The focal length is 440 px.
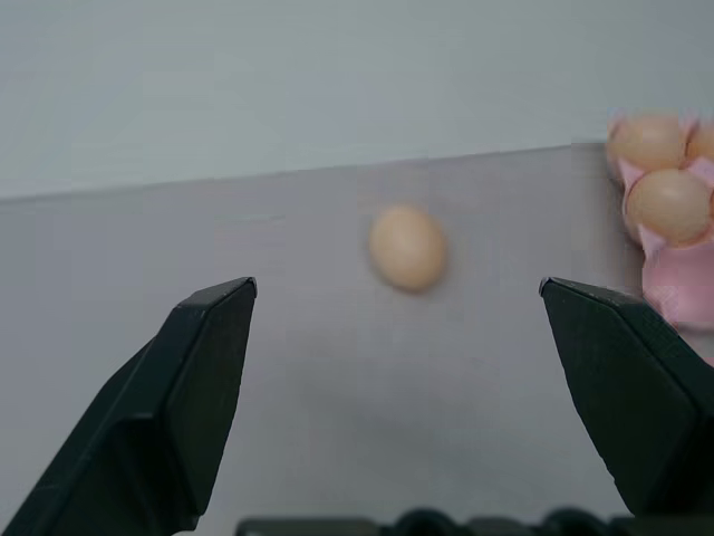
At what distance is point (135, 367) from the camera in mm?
64

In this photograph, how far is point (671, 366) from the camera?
0.209ft

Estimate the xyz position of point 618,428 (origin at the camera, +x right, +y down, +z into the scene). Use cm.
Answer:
(4.5, 2.7, 7.4)

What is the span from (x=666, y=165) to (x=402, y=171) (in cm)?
15.4

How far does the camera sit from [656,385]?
2.55 inches

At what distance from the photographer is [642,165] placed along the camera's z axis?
9.97 inches

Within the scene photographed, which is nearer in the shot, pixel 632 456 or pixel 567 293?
pixel 632 456

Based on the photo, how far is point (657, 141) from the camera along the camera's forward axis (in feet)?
0.822

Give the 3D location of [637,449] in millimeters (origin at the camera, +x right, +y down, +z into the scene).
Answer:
(45, 29, 70)

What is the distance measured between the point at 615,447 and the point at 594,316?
23mm

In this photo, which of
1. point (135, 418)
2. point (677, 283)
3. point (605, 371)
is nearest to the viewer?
point (135, 418)

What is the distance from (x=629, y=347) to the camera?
0.071m

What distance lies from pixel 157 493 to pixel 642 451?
0.075 metres

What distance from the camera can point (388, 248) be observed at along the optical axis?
0.230 meters

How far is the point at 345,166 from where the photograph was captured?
29.3cm

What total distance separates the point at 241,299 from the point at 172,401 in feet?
0.110

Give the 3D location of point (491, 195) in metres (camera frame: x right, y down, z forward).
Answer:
(0.086, -0.047, 0.284)

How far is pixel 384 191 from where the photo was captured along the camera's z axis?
0.284 metres

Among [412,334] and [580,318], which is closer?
[580,318]

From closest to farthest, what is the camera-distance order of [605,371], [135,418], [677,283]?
[135,418] → [605,371] → [677,283]

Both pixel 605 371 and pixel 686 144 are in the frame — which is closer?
pixel 605 371

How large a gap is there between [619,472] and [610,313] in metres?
0.027
